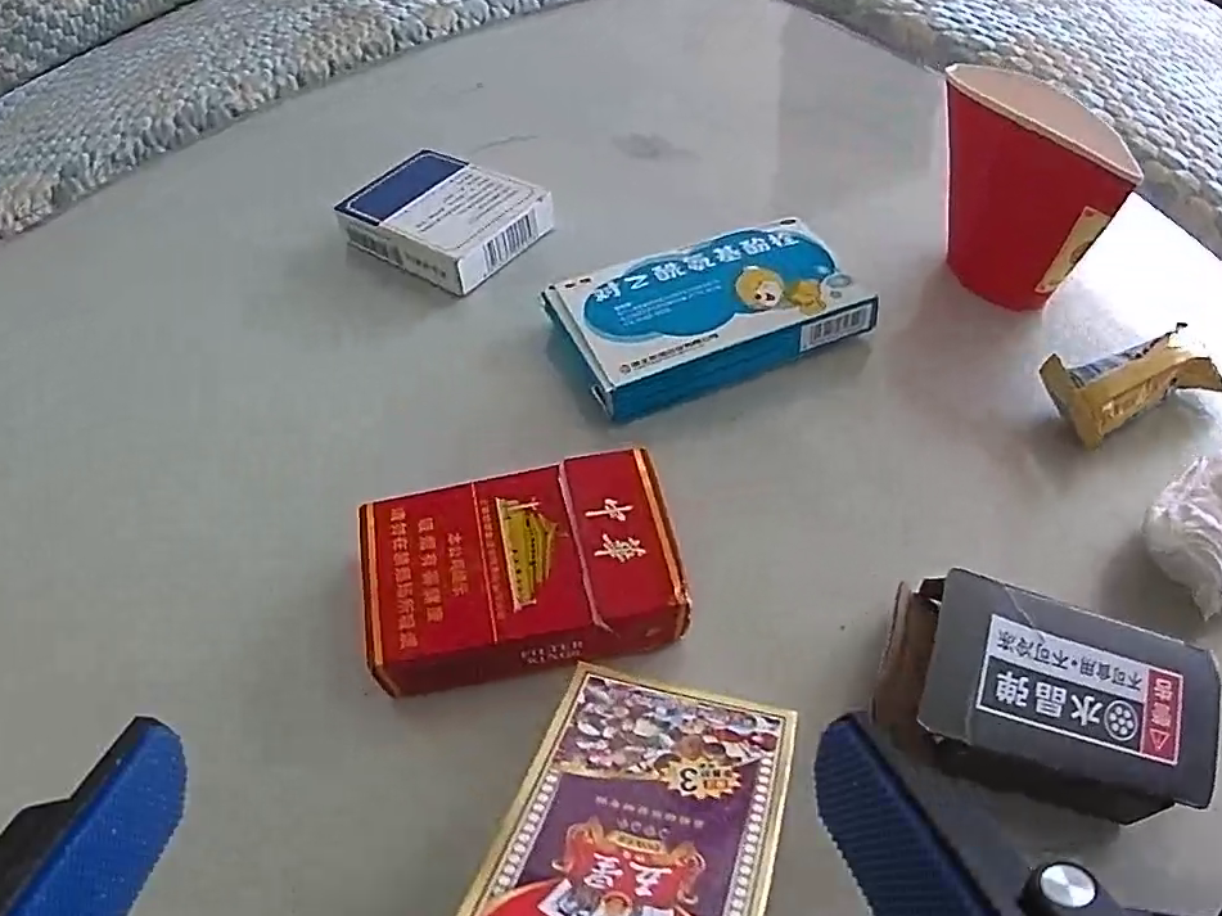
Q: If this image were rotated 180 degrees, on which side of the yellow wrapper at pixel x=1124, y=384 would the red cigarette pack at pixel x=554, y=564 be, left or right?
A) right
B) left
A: A) right
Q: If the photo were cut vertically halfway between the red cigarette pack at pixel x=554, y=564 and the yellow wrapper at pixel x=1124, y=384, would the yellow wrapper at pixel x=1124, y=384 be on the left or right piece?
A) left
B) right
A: B) right
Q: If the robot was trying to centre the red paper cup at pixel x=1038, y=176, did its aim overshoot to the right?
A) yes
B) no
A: B) no
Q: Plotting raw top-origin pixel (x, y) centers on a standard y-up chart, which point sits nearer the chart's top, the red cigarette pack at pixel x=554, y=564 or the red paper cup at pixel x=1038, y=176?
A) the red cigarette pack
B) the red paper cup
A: A) the red cigarette pack
